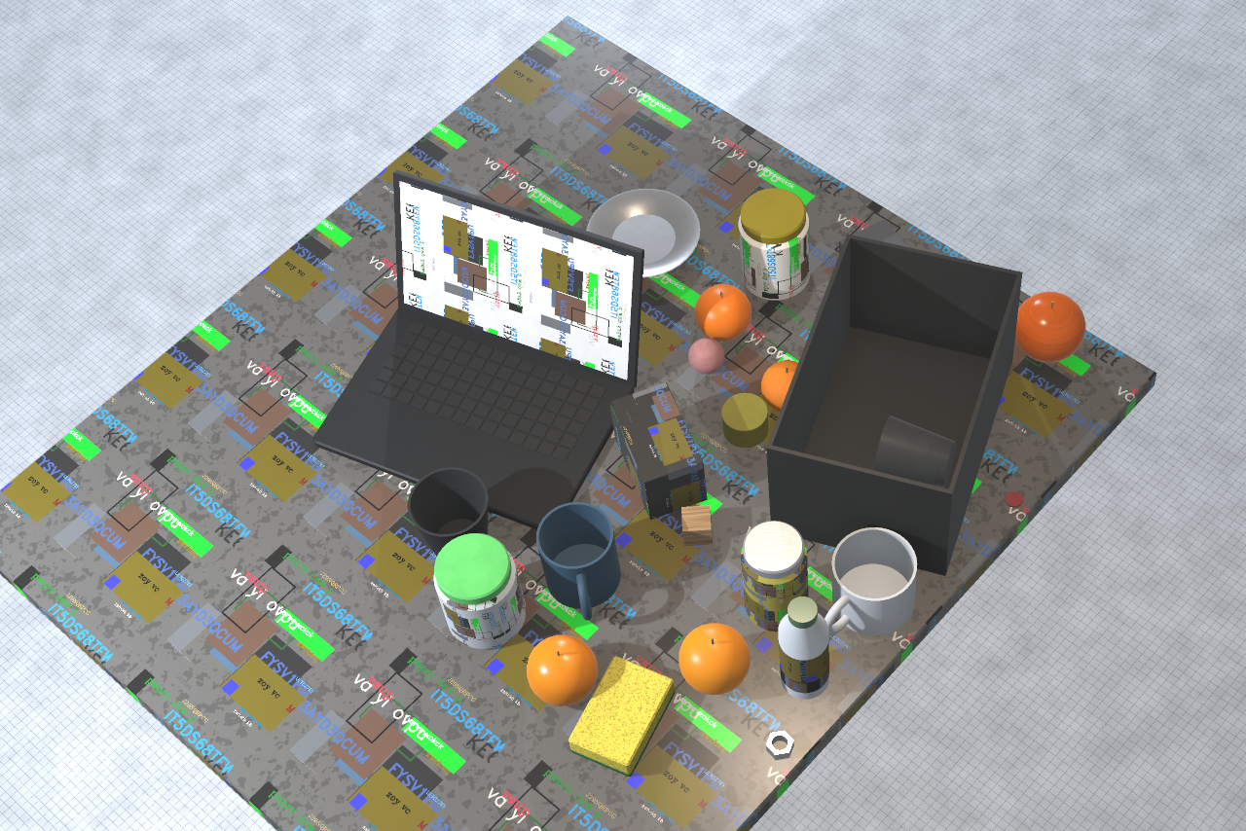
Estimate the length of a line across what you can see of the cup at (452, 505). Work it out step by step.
Physical size ≈ 8.8 cm
Endpoints: (414, 522), (487, 491)
Apparent size = √((487 - 414)² + (522 - 491)²) = 79 px
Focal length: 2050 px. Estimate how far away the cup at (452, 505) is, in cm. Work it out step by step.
Distance = focal length · physical size / apparent size = 2050 · 8.8 / 79 = 228.4 cm
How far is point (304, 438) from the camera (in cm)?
242.5
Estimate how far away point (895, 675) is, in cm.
285.8
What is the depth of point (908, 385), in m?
2.385
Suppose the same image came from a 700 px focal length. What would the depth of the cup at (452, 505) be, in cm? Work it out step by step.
Distance = focal length · physical size / apparent size = 700 · 8.8 / 79 = 78.0 cm
